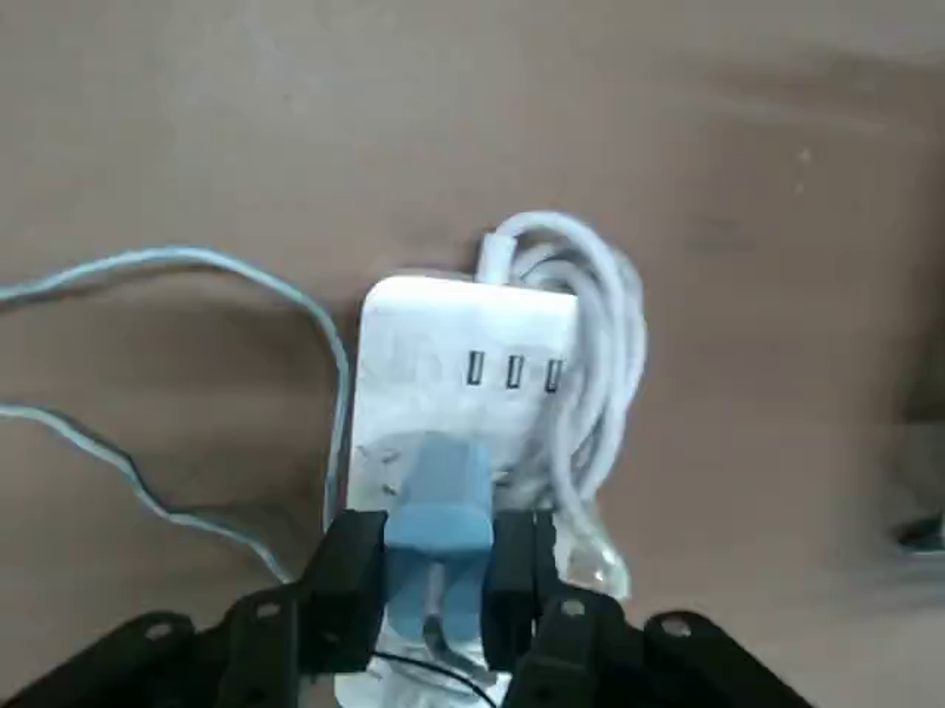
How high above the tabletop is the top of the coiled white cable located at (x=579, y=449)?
about 2.5 in
